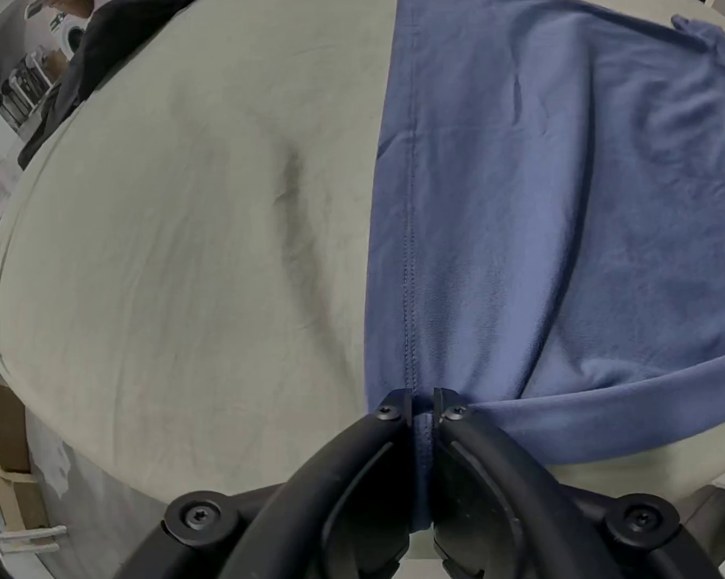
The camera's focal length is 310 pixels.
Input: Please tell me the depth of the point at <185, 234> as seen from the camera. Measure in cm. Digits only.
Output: 15.6
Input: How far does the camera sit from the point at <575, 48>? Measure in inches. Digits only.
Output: 6.3
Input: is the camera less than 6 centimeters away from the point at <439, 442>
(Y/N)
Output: N.
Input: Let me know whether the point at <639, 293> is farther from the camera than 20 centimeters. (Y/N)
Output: N.
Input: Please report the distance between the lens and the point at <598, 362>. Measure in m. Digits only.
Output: 0.098
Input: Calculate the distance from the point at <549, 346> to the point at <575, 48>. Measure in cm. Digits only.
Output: 25.7
